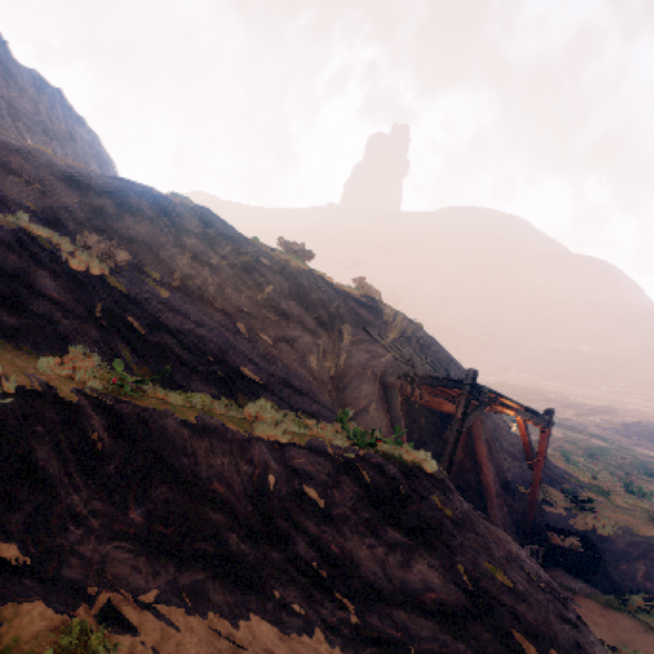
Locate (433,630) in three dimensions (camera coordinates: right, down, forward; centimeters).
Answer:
(128, 381, 769)

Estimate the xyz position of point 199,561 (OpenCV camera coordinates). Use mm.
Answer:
(-1430, 2596, 6433)

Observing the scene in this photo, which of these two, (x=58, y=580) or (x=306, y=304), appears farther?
(x=306, y=304)

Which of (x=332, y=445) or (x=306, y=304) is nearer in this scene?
(x=332, y=445)

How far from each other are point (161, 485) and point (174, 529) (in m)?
0.54

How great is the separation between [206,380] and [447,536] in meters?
4.77

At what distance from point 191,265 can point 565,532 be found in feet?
44.0

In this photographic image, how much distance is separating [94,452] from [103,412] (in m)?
0.56

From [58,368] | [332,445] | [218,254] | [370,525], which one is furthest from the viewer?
[218,254]

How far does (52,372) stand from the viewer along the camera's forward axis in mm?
7320

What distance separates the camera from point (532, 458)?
19337mm

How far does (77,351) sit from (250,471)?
115 inches

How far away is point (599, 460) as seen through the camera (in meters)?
43.7

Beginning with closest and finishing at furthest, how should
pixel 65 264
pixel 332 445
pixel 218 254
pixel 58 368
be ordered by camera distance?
pixel 58 368 → pixel 332 445 → pixel 65 264 → pixel 218 254

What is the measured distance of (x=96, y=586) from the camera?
5.34 m

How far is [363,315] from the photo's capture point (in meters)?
21.3

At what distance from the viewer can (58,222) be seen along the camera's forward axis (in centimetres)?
1326

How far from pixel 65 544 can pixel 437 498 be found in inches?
246

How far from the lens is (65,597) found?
5044 millimetres

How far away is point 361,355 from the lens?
17521 mm

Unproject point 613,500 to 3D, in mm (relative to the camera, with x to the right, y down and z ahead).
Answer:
(10509, 6648, 24505)

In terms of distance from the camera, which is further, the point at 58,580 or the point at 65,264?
the point at 65,264

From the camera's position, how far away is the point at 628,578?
60.3 ft
